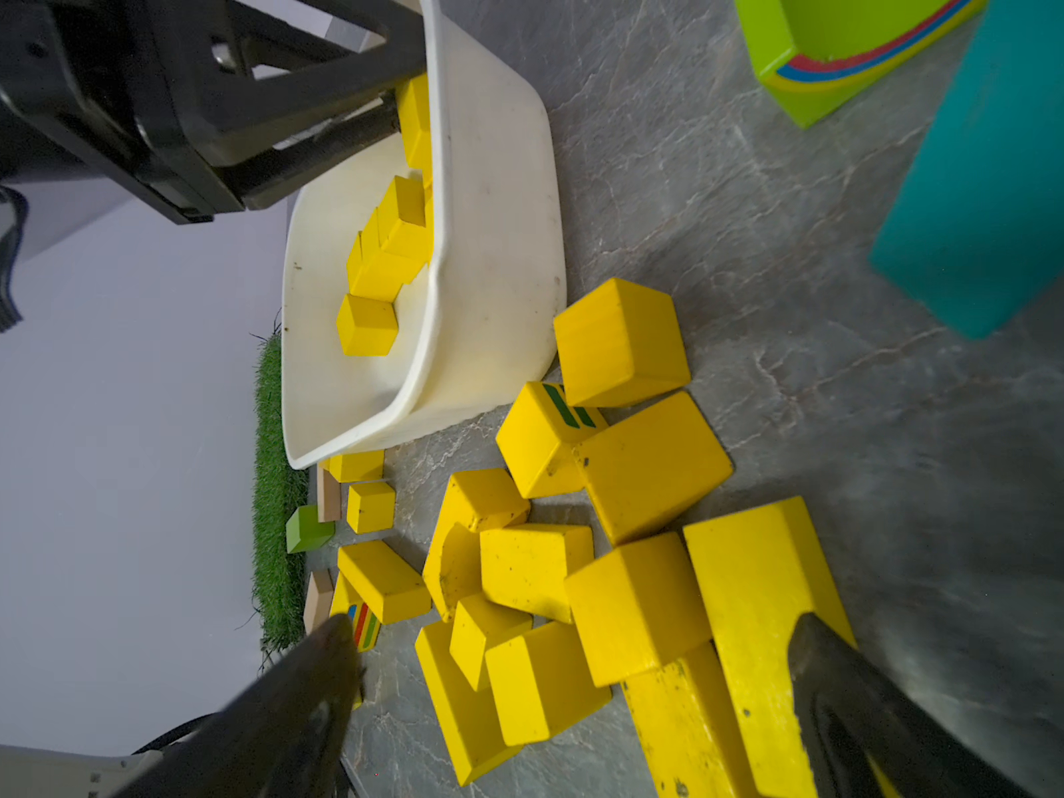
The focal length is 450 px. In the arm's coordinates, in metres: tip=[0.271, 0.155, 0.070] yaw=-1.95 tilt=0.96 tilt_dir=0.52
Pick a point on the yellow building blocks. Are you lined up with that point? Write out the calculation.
Yellow building blocks: pixel (639, 606)
Spot straight below the gripper: (690, 592)
Offset right in the picture ≈ -0.008 m
Offset up in the picture ≈ -0.002 m
Picture right, in the arm's axes = (cos(yaw), sin(yaw)) = (cos(-1.95), sin(-1.95)) = (-0.370, -0.929)
Picture up, in the arm's axes = (-sin(yaw), cos(yaw)) = (0.929, -0.370)
Move = offset right · picture right + offset up · picture up = -0.008 · (-0.370, -0.929) + (-0.002) · (0.929, -0.370) = (0.001, 0.008) m
New position = tip + move = (0.271, 0.155) + (0.001, 0.008) = (0.272, 0.163) m
Length of the move = √(0.001² + 0.008²) = 0.008 m
Lined up (within 0.02 m)? 0.008 < 0.02, so yes
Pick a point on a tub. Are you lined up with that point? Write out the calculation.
Tub: pixel (499, 207)
Spot straight below the gripper: (690, 592)
Offset right in the picture ≈ -0.057 m
Offset up in the picture ≈ 0.114 m
Picture right, in the arm's axes = (cos(yaw), sin(yaw)) = (cos(-1.95), sin(-1.95)) = (-0.370, -0.929)
Picture up, in the arm's axes = (-sin(yaw), cos(yaw)) = (0.929, -0.370)
Move = offset right · picture right + offset up · picture up = -0.057 · (-0.370, -0.929) + 0.114 · (0.929, -0.370) = (0.127, 0.011) m
New position = tip + move = (0.271, 0.155) + (0.127, 0.011) = (0.398, 0.166) m
Length of the move = √(0.127² + 0.011²) = 0.127 m
Lined up (within 0.02 m)? 0.127 ≥ 0.02, so no
